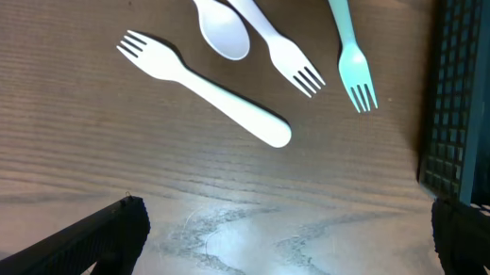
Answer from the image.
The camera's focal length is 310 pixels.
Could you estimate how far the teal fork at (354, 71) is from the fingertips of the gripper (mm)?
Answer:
189 mm
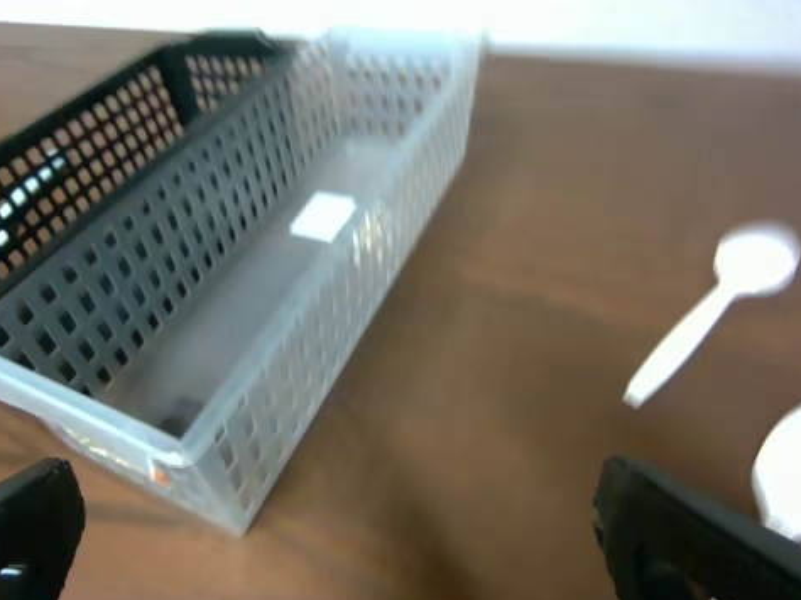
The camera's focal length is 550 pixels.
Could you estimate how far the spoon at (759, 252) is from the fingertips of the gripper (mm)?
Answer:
340 mm
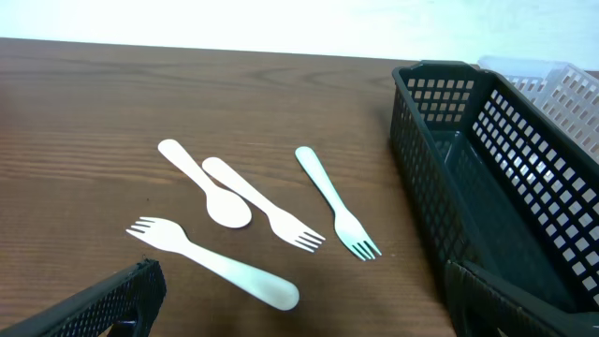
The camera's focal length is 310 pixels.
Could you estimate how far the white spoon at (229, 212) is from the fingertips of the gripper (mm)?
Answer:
200 mm
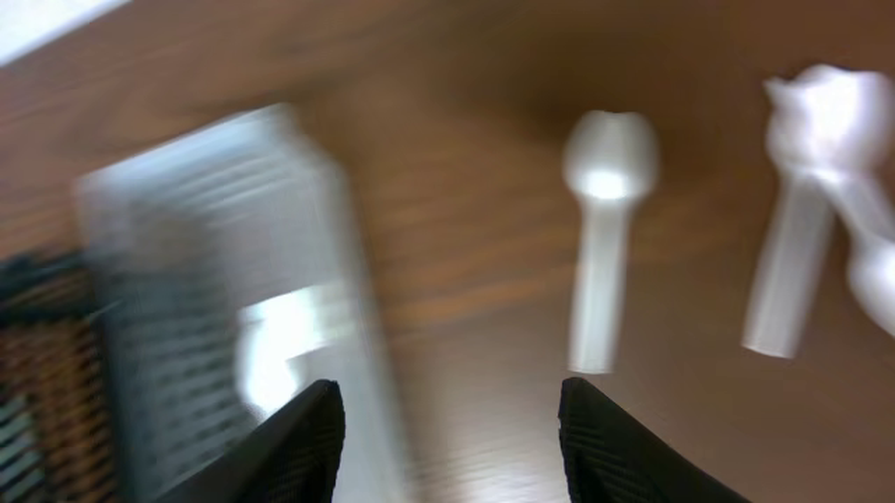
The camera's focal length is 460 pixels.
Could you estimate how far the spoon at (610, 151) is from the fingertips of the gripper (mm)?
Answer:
245 mm
